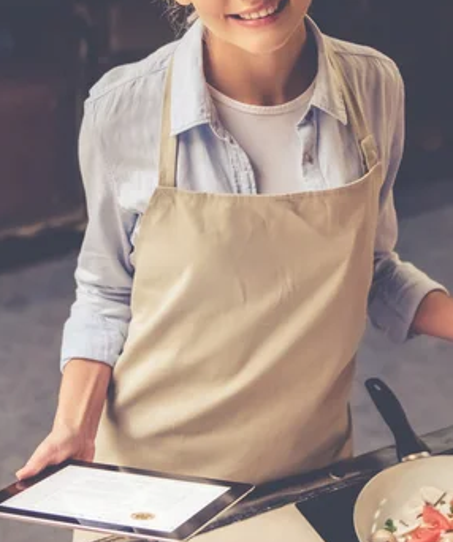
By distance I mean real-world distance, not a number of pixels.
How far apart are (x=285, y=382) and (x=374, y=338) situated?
2189mm

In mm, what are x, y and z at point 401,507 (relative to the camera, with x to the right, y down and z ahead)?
(240, 324, 1674)

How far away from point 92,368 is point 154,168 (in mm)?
303

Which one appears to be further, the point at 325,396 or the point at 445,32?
the point at 445,32

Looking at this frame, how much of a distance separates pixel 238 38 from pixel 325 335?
0.45 metres

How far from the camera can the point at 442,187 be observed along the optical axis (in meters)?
4.78

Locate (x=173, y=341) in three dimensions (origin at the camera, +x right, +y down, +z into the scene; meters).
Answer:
(-0.08, 0.10, 1.74)

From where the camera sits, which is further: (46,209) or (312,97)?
(46,209)

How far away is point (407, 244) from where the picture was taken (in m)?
4.37

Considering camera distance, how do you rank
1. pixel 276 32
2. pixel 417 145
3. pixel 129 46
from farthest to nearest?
pixel 417 145 → pixel 129 46 → pixel 276 32

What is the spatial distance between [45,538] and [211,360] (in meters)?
1.53

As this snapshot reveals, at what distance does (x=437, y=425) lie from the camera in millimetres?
3516

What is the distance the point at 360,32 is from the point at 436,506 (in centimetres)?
292

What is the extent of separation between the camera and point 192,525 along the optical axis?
1362mm

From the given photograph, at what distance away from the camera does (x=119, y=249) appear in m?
1.78

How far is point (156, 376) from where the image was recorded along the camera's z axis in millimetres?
1764

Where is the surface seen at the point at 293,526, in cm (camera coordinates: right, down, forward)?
(9, 34, 163)

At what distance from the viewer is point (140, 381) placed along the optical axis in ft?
5.83

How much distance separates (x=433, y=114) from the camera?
4.69 meters

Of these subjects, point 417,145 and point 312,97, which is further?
point 417,145

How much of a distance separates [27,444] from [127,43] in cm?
137

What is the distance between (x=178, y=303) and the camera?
1.71 metres

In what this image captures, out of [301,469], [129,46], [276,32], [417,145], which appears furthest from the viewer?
[417,145]
